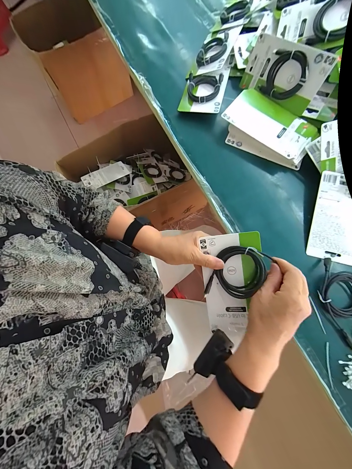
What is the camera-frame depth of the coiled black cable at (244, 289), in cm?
29.7
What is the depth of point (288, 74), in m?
0.394
